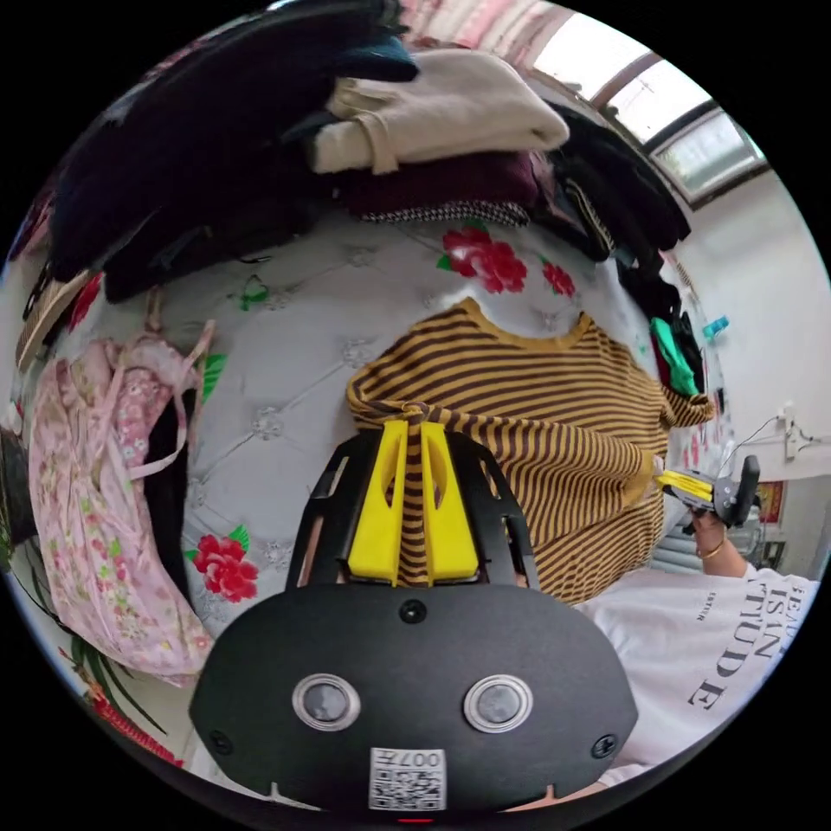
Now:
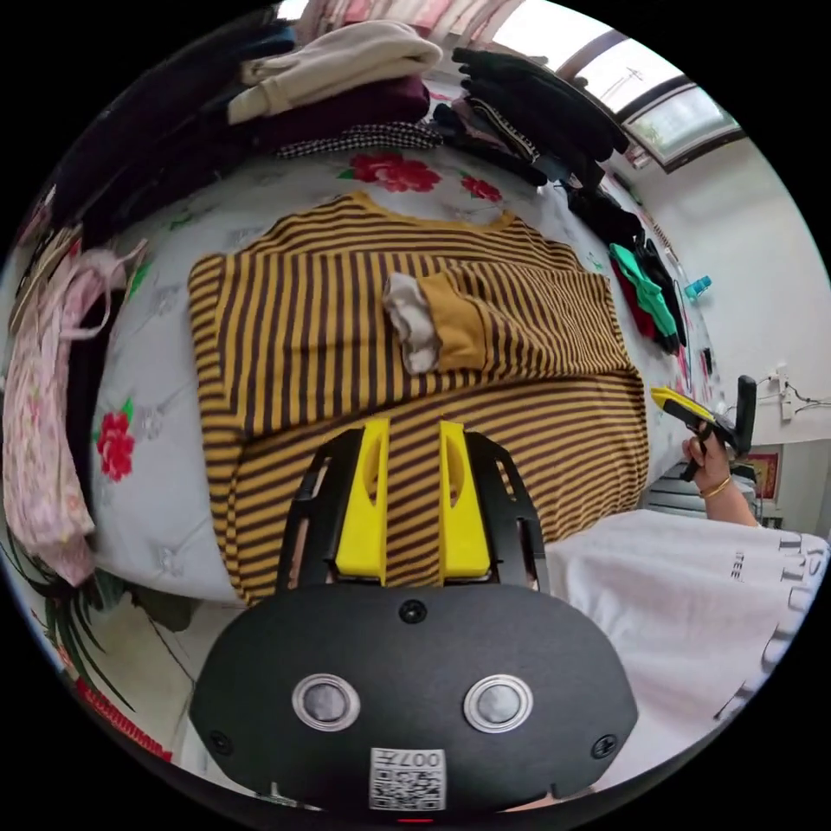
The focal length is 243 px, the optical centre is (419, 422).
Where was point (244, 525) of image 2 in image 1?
hidden
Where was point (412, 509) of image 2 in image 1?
hidden
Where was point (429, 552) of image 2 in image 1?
hidden
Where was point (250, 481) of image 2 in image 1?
hidden
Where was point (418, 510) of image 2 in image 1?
hidden
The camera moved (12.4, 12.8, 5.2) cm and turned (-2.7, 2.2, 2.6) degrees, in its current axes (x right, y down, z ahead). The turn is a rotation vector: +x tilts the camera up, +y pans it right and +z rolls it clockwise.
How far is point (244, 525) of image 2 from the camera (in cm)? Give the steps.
In image 1: hidden, so can't triangulate
Estimated depth ≈ 17.3 cm
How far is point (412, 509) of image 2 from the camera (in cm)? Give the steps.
In image 1: hidden, so can't triangulate
Estimated depth ≈ 21.1 cm
